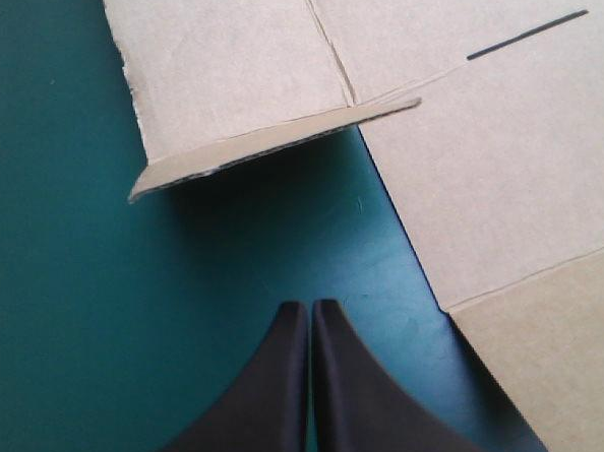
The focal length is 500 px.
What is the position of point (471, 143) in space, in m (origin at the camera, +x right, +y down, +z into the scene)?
(0.072, -0.035, 0.213)

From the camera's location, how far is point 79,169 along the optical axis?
232 millimetres

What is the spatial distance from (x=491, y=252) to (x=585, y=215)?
0.130 feet

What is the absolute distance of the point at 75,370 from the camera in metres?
0.211

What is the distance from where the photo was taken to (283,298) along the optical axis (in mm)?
208

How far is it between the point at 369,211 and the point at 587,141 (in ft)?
0.307

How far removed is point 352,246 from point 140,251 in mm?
91

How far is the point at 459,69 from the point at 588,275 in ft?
0.326

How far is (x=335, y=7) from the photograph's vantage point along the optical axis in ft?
0.757

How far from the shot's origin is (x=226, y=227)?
0.218 meters

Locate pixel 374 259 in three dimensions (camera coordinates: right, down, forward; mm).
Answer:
(30, 14, 207)

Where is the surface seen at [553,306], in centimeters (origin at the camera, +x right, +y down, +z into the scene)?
(9.7, 3.1, 19.5)

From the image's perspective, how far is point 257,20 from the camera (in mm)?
230

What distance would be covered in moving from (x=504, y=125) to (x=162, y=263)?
15.7 cm

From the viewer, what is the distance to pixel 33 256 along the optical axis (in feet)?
0.737

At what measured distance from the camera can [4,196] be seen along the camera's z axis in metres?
0.233

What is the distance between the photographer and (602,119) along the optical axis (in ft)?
0.682

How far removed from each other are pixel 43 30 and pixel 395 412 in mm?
260
